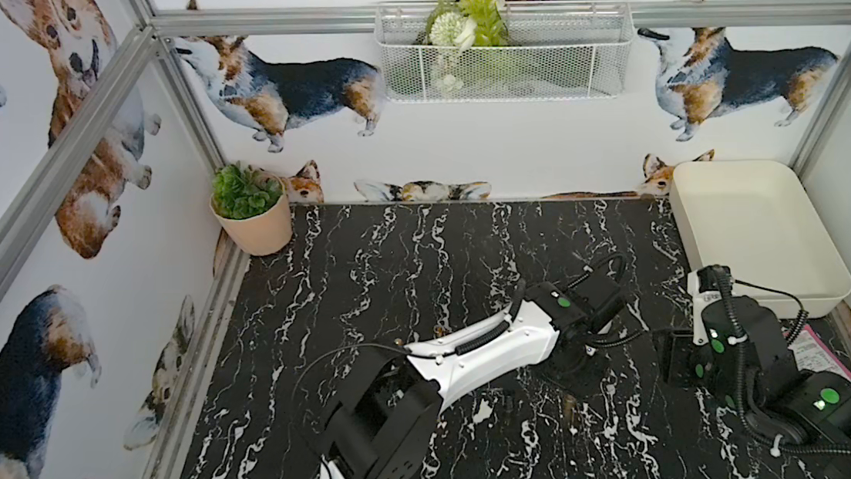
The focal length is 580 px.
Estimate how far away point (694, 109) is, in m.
1.122
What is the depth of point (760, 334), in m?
0.549
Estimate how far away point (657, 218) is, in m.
1.214
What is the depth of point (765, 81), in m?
1.074
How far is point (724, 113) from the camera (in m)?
1.123
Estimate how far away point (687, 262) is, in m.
1.120
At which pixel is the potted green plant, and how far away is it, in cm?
(249, 202), 104.7 cm
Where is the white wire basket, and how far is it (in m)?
(580, 48), 0.855 m
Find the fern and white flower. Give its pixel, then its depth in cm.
(473, 20), 83.1 cm
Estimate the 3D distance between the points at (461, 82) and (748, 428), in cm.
63.5
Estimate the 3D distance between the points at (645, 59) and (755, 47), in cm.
20.3
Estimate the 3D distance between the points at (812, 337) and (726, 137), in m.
0.418
